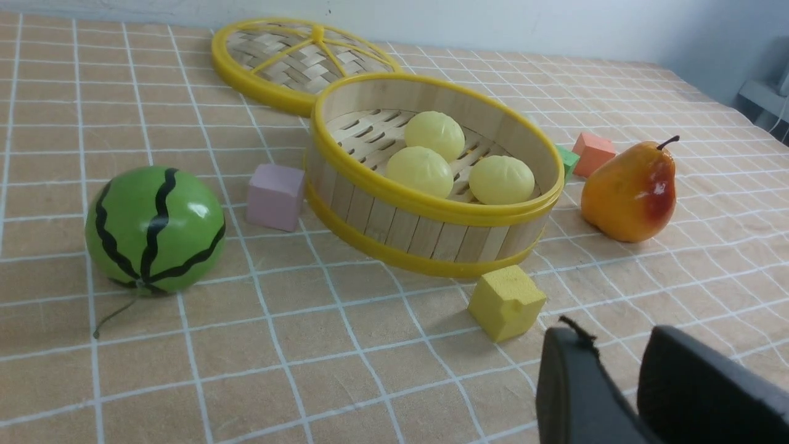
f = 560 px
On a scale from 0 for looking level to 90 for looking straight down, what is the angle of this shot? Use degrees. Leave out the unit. 36
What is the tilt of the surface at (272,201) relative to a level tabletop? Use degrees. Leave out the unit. 90
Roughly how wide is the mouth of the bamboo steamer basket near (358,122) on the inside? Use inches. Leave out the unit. 8.3
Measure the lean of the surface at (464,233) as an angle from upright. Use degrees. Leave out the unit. 2
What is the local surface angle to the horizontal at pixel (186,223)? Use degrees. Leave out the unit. 47
